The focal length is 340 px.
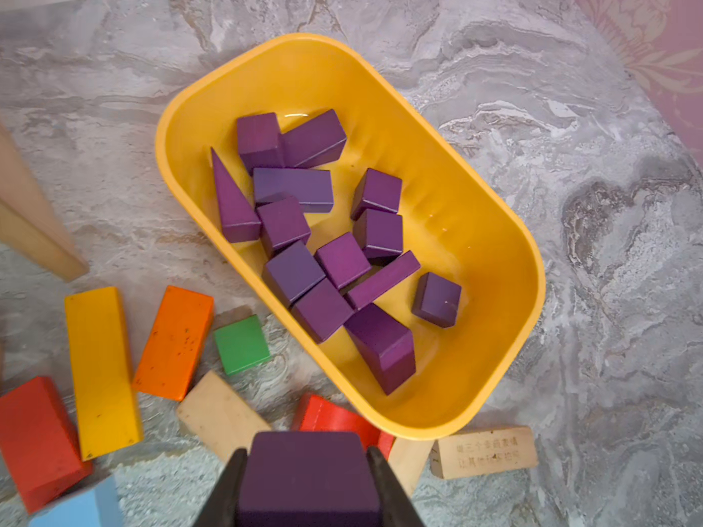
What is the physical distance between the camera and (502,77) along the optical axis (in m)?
0.394

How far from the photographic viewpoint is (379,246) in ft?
0.799

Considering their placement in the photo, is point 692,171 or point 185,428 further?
point 692,171

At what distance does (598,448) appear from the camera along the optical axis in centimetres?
29.2

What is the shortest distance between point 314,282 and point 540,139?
11.83 inches

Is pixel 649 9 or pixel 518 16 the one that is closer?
pixel 518 16

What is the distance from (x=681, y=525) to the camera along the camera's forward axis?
29.4 cm

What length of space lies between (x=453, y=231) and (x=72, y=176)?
28.8 centimetres

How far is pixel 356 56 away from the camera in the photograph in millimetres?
246

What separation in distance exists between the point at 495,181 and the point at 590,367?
0.561 feet

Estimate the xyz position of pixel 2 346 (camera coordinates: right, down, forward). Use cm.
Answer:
(-21.2, 4.7, 17.9)

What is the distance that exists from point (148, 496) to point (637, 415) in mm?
377

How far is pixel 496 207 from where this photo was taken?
246 mm

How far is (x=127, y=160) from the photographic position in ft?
0.778

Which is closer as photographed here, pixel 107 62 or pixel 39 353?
pixel 39 353

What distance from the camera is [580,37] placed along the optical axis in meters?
0.460

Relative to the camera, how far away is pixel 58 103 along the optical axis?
233 millimetres

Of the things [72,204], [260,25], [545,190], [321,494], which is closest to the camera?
[321,494]

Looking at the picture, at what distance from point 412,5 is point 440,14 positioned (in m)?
0.033

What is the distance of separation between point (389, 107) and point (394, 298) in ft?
0.433

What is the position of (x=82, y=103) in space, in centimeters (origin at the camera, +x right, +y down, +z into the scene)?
(-20.8, -11.6, 23.9)

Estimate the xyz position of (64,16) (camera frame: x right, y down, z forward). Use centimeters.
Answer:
(-23.8, -19.2, 25.5)

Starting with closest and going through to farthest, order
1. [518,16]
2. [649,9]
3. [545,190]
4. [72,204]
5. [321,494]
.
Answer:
[321,494], [72,204], [545,190], [518,16], [649,9]
